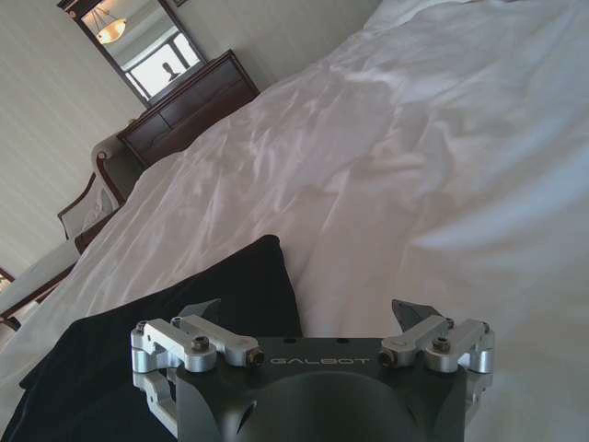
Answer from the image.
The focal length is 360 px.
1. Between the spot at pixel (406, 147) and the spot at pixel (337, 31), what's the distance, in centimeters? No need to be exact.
approximately 325 cm
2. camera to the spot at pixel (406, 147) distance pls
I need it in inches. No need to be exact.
approximately 16 in
